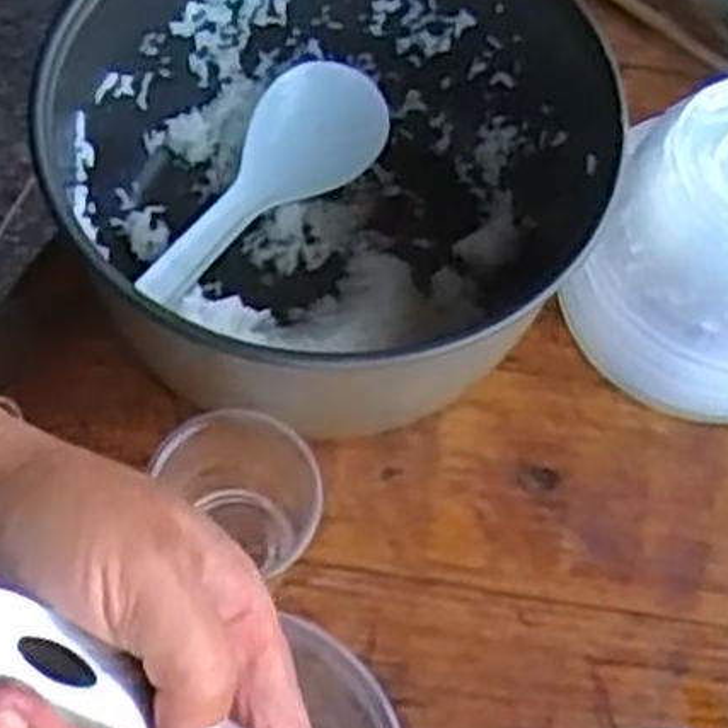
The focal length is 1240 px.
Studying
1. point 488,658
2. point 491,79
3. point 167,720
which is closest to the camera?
point 167,720

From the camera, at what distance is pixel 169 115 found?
0.60 metres

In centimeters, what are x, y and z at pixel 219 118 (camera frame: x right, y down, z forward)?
(-7.3, -12.3, 61.2)

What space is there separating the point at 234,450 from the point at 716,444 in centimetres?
22.1

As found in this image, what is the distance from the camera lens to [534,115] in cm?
57.5

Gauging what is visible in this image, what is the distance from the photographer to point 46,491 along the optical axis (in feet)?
1.03

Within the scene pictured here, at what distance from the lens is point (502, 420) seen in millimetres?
576

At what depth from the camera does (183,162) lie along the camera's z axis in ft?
1.99

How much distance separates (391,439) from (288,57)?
0.663 ft

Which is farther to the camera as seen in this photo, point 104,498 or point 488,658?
point 488,658

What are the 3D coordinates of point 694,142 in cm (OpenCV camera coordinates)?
(14.0, -9.4, 51.9)

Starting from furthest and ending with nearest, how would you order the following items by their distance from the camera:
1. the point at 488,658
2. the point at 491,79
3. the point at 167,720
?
the point at 491,79
the point at 488,658
the point at 167,720

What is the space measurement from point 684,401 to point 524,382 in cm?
7.3

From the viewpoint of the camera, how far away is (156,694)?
1.005 feet

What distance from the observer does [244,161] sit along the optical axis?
0.60m

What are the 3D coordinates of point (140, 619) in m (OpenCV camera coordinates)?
(-0.053, 0.060, 0.302)

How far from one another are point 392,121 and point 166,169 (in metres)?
0.12

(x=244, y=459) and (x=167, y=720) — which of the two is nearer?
(x=167, y=720)

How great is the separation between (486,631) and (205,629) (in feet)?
0.85

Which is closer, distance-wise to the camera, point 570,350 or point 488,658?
point 488,658

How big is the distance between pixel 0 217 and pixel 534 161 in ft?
3.07

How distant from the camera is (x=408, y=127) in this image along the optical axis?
2.062 ft

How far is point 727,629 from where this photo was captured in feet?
1.79
